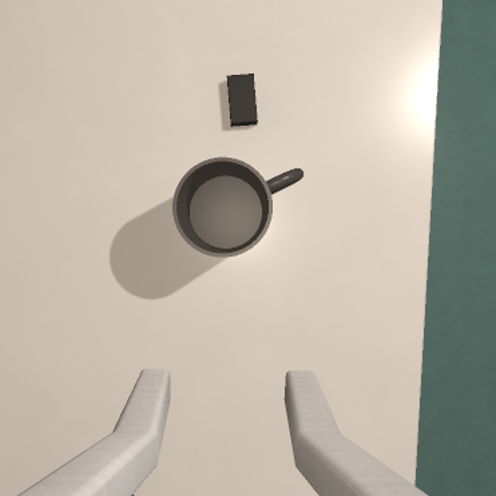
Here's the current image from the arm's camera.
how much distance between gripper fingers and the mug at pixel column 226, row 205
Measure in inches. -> About 12.8 in
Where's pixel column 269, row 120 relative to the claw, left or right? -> Right
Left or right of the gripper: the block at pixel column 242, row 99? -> Right
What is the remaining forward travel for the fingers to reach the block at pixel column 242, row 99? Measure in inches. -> About 13.6 in
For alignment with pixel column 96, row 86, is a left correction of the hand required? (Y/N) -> Y
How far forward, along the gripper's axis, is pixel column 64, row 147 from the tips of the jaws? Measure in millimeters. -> About 345 mm
